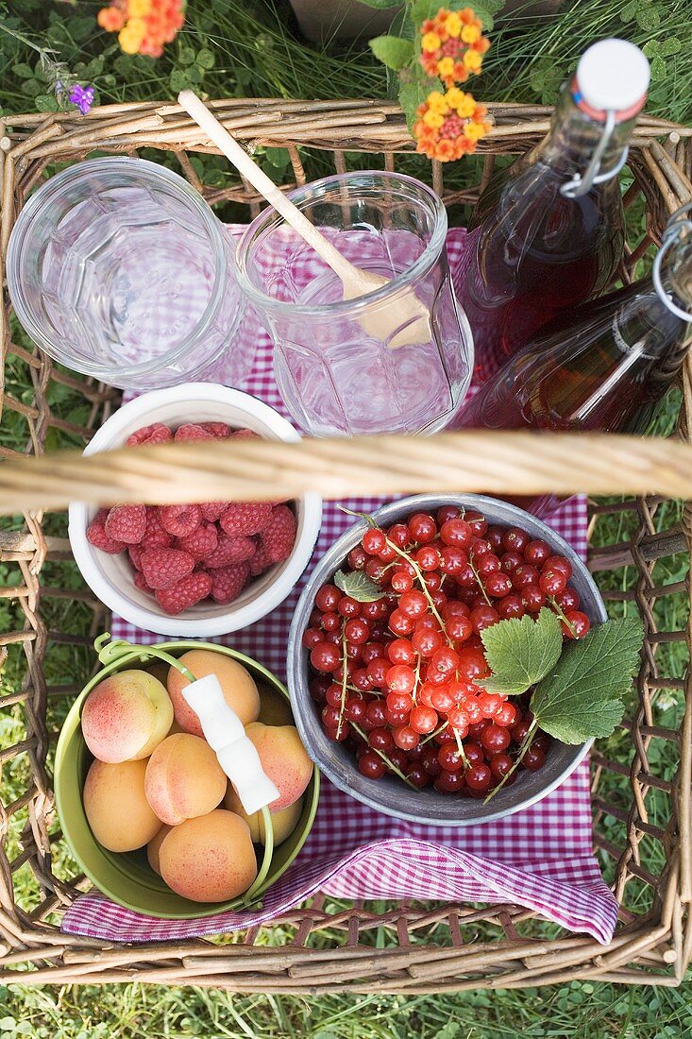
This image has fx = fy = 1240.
The metal bowl at (388, 785) is approximately 7.2 inches in width.
The width of the green bowl at (135, 865) is 5.9 inches.
Edge to edge, the glass jar at (338, 328) spans 4.4 inches.
The width of the glass bottle with amber liquid at (557, 211) is 3.2 inches.
